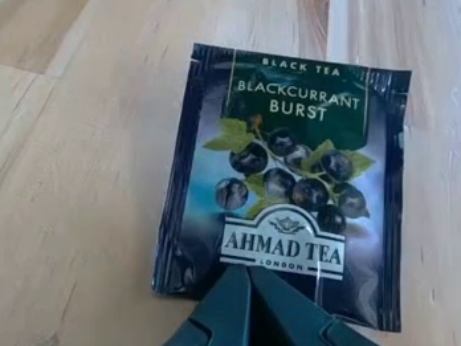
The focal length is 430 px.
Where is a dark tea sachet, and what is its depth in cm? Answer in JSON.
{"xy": [285, 192], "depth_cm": 12.0}
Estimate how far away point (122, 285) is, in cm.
12.8
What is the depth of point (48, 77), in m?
0.16
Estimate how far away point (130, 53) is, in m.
0.18
